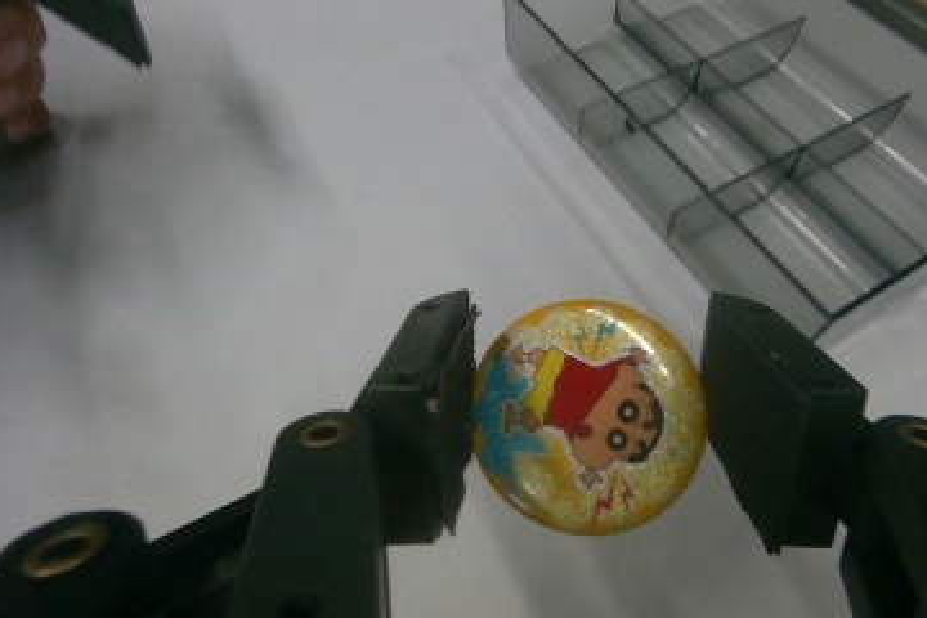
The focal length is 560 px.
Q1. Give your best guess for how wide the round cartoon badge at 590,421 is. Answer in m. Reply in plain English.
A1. 0.035 metres wide.

